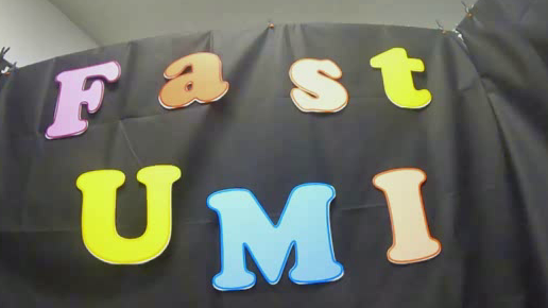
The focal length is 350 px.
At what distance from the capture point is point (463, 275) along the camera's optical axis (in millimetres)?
778

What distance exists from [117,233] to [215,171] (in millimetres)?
343

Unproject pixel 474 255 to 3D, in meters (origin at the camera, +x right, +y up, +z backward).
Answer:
(0.560, -0.292, -0.789)

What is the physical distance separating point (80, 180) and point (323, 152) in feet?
2.393

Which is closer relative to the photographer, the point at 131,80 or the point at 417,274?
the point at 417,274

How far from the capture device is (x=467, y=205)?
0.861 meters

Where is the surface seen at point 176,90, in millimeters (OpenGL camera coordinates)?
(-312, 242, -1074)

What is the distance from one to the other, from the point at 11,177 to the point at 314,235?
3.207 feet

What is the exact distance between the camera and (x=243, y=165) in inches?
37.41

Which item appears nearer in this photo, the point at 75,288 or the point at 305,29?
the point at 75,288

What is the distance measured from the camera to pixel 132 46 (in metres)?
1.152

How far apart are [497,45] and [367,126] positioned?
0.608 m

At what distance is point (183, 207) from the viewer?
89.8 centimetres

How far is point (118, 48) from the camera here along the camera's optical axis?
1135 millimetres

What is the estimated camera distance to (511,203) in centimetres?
77.5

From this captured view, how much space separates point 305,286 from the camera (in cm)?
79.7

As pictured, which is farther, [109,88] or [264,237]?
[109,88]

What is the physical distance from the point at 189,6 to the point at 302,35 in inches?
71.13

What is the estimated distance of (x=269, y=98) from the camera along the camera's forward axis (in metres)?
1.053

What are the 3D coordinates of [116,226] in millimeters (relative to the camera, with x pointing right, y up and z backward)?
(-446, -221, -871)

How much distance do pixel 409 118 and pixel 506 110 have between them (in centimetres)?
32.7
